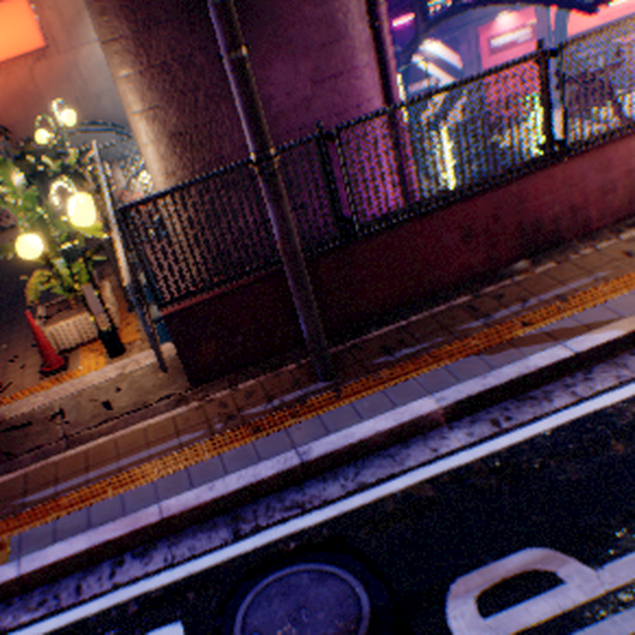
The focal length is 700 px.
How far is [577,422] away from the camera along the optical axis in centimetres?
629

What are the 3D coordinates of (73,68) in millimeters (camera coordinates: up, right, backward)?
(8091, -8184, -23286)

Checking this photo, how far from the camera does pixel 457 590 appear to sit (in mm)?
4974

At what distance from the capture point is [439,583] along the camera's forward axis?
16.6 ft

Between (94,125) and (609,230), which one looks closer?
(609,230)

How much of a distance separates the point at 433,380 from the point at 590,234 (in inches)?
126

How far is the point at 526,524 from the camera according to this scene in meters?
5.38

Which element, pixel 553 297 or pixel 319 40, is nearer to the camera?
pixel 553 297

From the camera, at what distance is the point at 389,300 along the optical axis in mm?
8291

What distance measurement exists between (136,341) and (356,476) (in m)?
4.09

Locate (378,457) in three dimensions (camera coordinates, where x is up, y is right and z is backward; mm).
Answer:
(-1323, 537, -6448)

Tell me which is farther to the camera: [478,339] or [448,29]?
[448,29]

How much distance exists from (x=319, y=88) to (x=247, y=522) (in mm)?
5370

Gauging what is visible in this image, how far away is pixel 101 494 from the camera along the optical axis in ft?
21.6

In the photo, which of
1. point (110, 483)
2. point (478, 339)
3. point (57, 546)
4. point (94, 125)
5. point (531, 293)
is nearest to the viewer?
point (57, 546)

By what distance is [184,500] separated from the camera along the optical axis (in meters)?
6.22

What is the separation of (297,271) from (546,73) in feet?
11.2

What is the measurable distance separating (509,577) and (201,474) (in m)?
2.93

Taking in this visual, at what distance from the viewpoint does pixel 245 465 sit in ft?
21.2

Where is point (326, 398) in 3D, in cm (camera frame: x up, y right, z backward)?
(-86, 6, -714)

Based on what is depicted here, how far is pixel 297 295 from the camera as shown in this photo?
6969 millimetres

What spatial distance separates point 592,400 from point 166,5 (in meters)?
6.04

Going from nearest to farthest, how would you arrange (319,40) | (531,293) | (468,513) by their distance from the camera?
(468,513) < (531,293) < (319,40)
